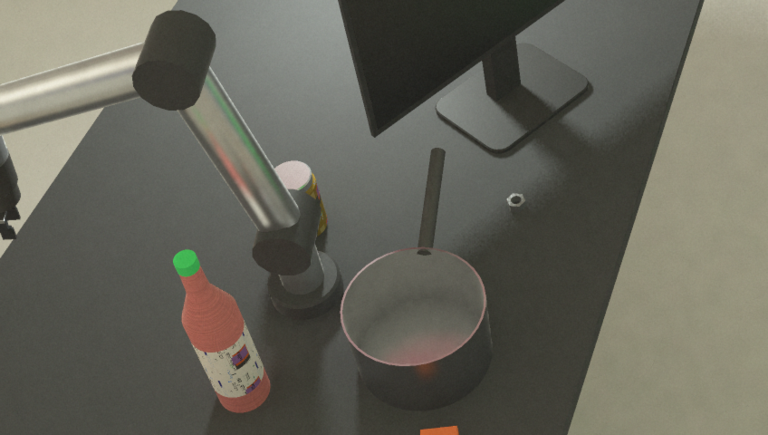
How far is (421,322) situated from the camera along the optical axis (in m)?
1.803

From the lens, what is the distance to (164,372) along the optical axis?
1826 millimetres

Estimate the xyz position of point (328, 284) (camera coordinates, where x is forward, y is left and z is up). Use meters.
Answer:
(1.838, 0.082, -0.098)

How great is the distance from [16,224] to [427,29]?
1.937m

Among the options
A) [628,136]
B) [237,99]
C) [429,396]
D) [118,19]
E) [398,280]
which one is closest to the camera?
[429,396]

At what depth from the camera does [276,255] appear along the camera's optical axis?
1.745 meters

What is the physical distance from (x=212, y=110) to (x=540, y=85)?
69.9 centimetres

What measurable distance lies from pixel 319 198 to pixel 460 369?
395 millimetres

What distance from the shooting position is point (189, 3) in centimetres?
239.6

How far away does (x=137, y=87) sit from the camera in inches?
59.94

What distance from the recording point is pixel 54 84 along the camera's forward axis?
158.7cm

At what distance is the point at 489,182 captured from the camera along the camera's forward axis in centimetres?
196.4

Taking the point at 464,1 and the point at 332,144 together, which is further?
the point at 332,144

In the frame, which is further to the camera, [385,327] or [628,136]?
[628,136]

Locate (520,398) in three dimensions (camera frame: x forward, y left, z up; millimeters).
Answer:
(1697, -186, -246)

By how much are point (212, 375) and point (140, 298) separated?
286 mm

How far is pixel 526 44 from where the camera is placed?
2.144 m
